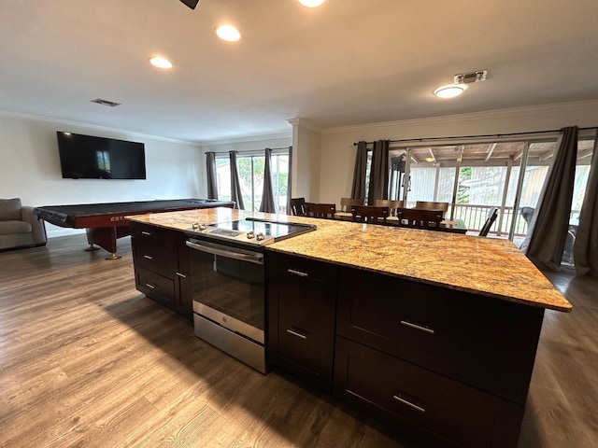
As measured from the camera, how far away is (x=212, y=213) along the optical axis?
2760 millimetres

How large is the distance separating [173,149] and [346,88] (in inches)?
226

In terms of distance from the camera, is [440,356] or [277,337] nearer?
[440,356]

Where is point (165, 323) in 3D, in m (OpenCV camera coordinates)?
(-1.16, 0.86, 2.12)

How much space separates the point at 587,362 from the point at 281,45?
3316 millimetres

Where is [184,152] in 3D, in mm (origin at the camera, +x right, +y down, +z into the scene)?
(-3348, -2091, 7164)

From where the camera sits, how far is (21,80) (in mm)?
2799

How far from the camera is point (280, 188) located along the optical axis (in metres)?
6.40

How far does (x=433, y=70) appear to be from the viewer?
2.42m

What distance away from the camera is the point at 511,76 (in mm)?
2500

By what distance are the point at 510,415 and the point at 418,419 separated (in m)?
0.36

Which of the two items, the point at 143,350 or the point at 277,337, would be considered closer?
the point at 277,337

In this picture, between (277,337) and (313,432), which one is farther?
(277,337)

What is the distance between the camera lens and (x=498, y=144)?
13.2 feet

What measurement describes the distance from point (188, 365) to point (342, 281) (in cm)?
125

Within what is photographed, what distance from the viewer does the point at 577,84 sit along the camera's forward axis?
270 cm

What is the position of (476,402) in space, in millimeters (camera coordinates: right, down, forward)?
(701, 705, 964)

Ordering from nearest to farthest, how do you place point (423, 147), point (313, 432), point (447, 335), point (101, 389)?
point (447, 335)
point (313, 432)
point (101, 389)
point (423, 147)

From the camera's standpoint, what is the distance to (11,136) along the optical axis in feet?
14.1

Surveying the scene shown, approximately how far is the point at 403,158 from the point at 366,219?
6.60ft

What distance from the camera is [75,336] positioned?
1.91 metres

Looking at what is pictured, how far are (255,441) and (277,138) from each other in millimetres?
5806

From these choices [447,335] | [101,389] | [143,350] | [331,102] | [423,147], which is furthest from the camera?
[423,147]
